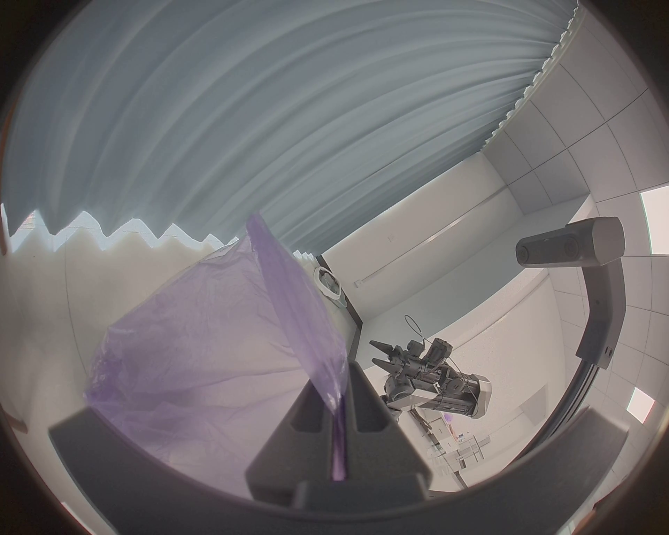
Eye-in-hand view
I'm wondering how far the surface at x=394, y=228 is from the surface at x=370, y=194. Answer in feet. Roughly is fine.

roughly 3 feet

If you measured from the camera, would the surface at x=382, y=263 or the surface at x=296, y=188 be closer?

The nearer one is the surface at x=296, y=188.

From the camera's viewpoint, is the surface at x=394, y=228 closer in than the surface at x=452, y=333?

No

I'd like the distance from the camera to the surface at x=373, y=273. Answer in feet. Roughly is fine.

7 feet.

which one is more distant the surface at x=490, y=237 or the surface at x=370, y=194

The surface at x=490, y=237 lies farther out.

